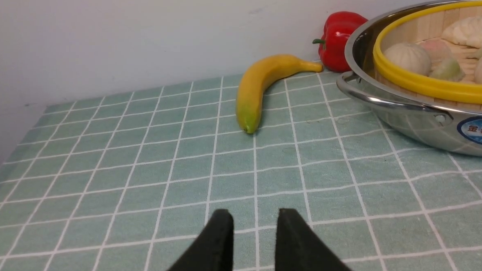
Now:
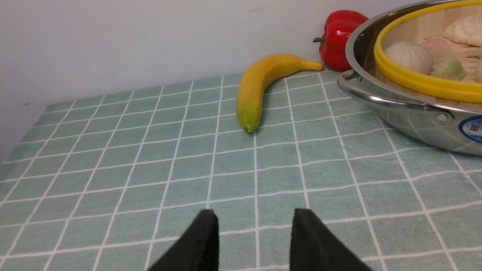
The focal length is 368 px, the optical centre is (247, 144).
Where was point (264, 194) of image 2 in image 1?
[264, 194]
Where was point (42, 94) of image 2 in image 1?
[42, 95]
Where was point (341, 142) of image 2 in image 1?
[340, 143]
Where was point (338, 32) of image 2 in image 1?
[337, 33]
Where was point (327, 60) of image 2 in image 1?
[326, 61]
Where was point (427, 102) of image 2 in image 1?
[426, 103]
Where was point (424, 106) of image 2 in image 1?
[423, 107]
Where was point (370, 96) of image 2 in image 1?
[369, 97]
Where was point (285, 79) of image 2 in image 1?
[285, 80]
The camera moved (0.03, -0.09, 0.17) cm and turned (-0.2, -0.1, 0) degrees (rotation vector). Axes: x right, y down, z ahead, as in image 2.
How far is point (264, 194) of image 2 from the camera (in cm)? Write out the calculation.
Match in image 1: (264, 194)
Lens distortion: small
Corrected for the turn = (264, 194) rotated by (0.2, 0.1, 0) degrees = (265, 193)
Parallax in x = 265 - 264 = 1 px, too small to triangulate
Depth by eye: about 34.5 cm
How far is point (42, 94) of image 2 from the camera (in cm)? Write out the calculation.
Match in image 1: (42, 95)
Lens distortion: small
Corrected for the turn = (42, 95) rotated by (0.2, 0.1, 0) degrees = (43, 94)
Parallax in x = 43 - 42 = 1 px, too small to triangulate
Depth by eye: about 55.8 cm
